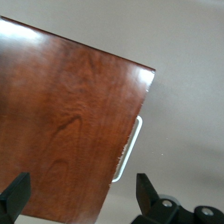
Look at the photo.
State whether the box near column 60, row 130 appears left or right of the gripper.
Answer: left
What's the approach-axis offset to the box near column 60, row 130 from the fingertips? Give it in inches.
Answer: around 6.1 in
